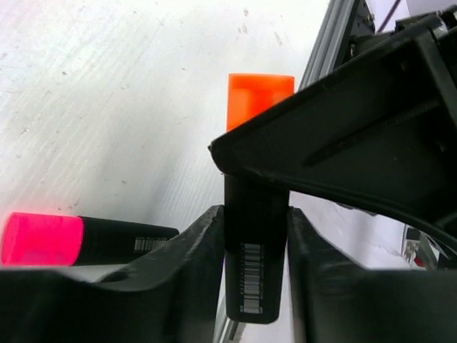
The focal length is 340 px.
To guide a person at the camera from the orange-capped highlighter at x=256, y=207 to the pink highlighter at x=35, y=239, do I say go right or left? left
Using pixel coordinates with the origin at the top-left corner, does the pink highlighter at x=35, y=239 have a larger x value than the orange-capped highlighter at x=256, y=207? no
